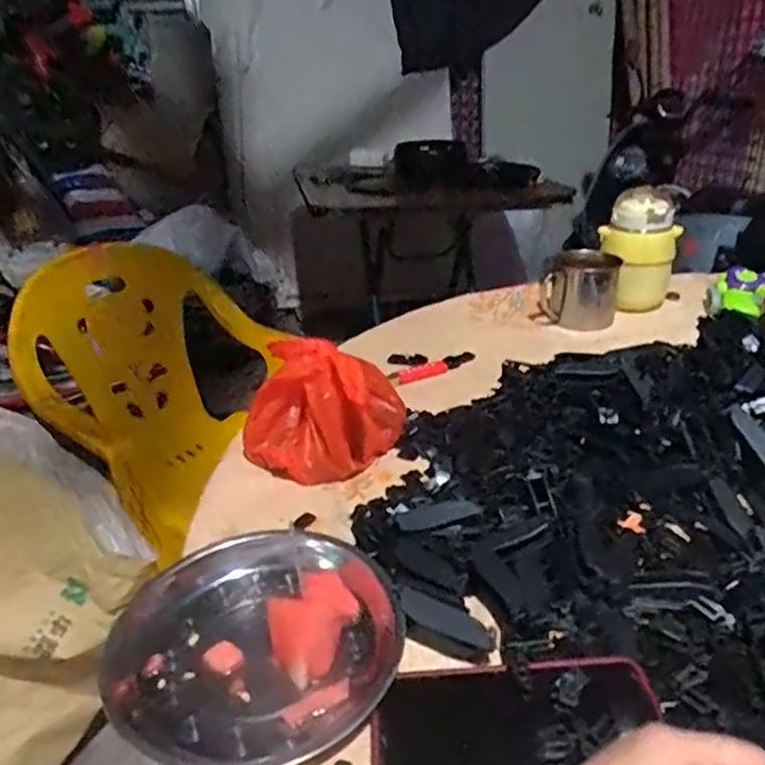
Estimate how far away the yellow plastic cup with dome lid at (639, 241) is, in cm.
93.6
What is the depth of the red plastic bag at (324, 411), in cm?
63.7
